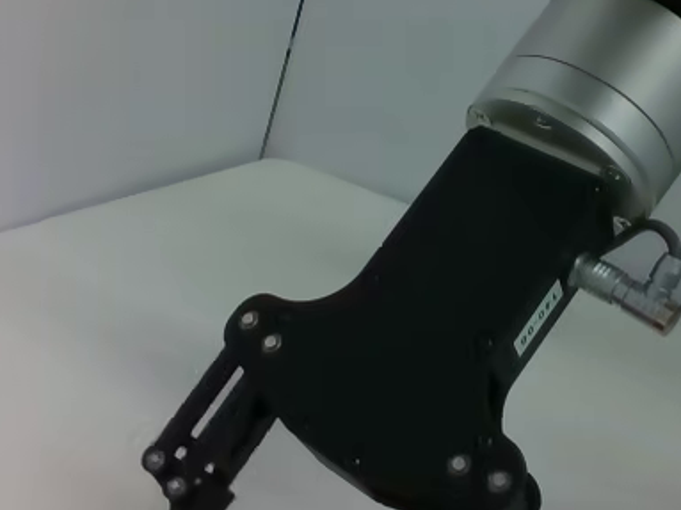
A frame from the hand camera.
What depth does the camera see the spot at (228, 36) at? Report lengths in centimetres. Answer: 73.8 cm
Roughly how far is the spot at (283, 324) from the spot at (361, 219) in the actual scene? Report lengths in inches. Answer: 22.0 in
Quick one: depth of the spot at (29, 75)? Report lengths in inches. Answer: 22.2 in
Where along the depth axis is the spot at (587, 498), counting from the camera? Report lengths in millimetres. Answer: 491 mm
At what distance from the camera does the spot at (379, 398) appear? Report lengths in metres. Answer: 0.210 m
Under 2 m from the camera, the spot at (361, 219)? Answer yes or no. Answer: yes
